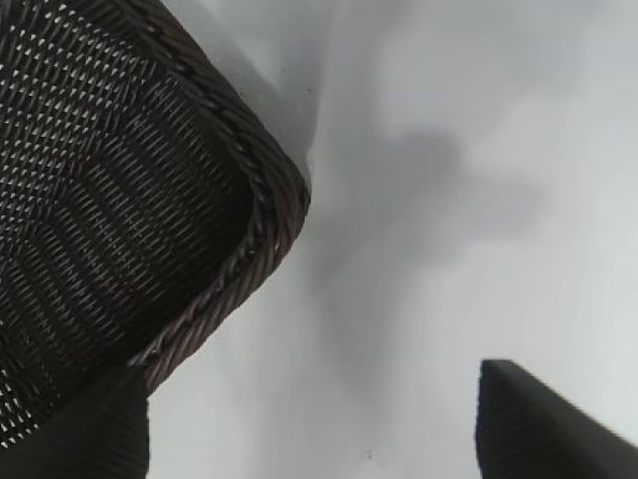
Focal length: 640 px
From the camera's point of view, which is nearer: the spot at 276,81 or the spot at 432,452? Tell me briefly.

The spot at 432,452, by the look of it.

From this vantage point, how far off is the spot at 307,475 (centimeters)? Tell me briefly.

33.0 centimeters.

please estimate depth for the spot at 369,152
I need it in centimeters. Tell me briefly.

Around 33.1 centimeters.

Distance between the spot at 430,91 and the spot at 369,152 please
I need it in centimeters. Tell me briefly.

I get 4.2 centimeters.

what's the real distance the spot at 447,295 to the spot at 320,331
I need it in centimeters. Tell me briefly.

approx 6.9 centimeters

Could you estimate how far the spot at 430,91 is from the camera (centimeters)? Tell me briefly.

32.1 centimeters, roughly.

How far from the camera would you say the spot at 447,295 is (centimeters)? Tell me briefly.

Depth: 31.0 centimeters.

